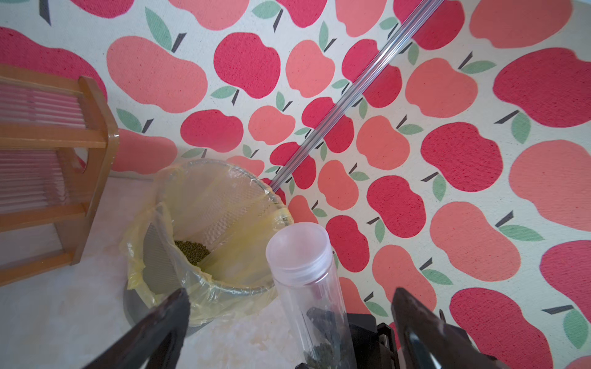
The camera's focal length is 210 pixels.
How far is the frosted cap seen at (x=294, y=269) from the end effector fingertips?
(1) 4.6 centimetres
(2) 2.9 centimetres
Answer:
1
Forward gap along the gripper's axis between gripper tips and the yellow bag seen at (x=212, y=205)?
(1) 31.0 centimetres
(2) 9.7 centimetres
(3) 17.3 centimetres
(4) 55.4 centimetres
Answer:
1
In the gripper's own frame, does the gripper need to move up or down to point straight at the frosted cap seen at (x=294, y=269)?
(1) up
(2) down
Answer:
2
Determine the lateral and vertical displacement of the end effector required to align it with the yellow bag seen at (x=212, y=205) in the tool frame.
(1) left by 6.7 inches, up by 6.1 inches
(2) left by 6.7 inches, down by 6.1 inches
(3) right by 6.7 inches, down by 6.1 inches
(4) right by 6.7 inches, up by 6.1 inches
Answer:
2
